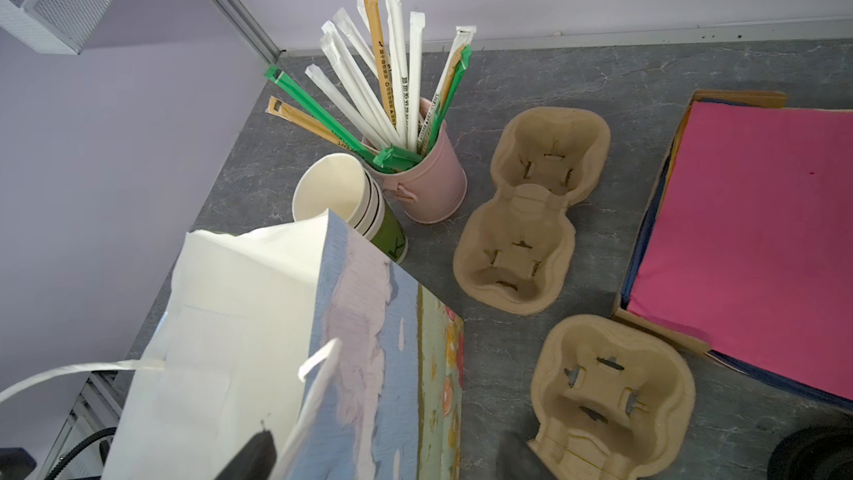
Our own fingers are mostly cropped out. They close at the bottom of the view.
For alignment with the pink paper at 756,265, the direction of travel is right.
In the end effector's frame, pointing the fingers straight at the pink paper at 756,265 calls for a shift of 28.3 cm right and 3.6 cm down.
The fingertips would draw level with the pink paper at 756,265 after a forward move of 16.4 cm.
